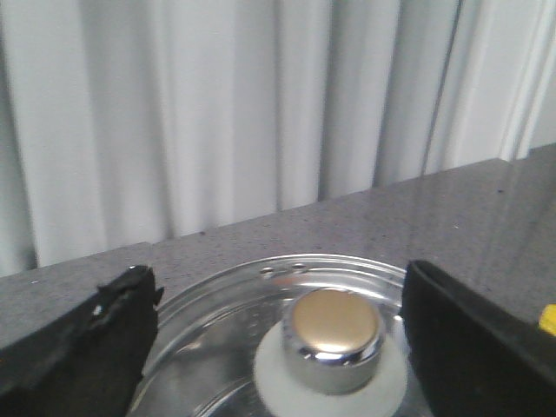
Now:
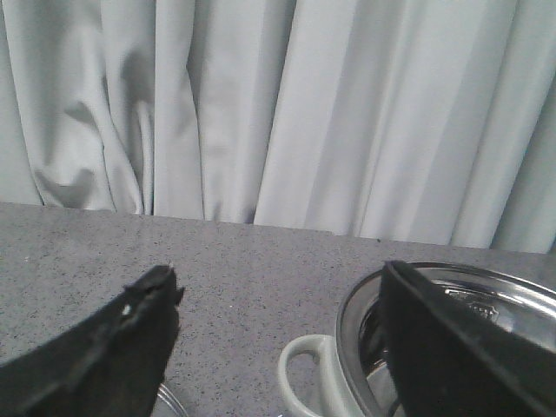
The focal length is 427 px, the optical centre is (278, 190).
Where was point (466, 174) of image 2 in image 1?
[271, 135]
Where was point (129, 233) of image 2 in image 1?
out of view
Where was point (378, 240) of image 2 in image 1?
[201, 232]
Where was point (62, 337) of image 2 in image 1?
on the gripper
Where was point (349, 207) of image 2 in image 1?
[157, 207]
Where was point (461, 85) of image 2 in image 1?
[231, 40]
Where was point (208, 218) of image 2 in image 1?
out of view
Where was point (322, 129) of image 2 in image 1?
[82, 129]
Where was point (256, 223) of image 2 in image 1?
[42, 265]
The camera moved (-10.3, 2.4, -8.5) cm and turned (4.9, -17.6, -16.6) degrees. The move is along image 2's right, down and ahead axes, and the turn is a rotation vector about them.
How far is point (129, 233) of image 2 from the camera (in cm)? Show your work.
In image 1: out of view, so can't triangulate
Estimated depth ≈ 60.6 cm
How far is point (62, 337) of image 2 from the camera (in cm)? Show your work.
In image 1: it moves with the camera, so can't triangulate
Estimated depth ≈ 7.5 cm
